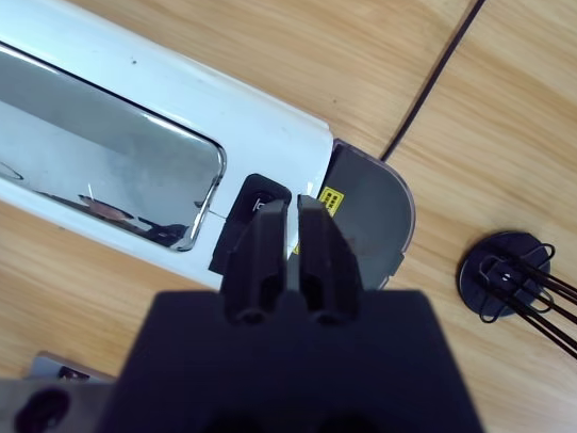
Depth of the spot at (504, 17) from the viewer?
1. 47.1cm
2. 20.1cm
3. 30.8cm
4. 13.1cm
3
what depth is the spot at (543, 137) at
1. 33.7cm
2. 8.4cm
3. 67.7cm
4. 16.8cm
1
Is the spot at (120, 363) nearer than 30cm to the camera or not?
1. No
2. Yes
1
